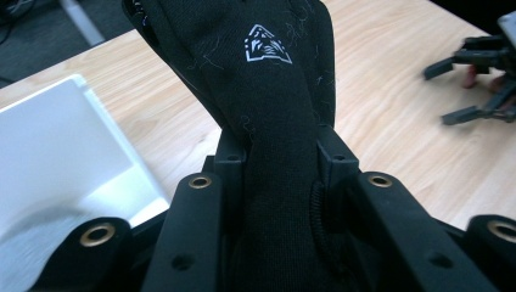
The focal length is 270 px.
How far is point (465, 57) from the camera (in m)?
0.369
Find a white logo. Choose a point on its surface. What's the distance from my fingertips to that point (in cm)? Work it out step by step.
Where the fingertips would meet: at (269, 134), depth ≈ 10.8 cm
White logo: at (265, 45), depth ≈ 9.4 cm
Forward = object depth - fingertip depth = 9.4 - 10.8 = -1.4 cm
Right of the fingertips ≈ -0.2 cm
Down from the fingertips ≈ -3.1 cm
Distance = √(forward² + right² + down²) = √((-1.4)² + (-0.2)² + (-3.1)²) = 3.4 cm
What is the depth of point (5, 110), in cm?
18.4
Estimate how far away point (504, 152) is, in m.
0.358
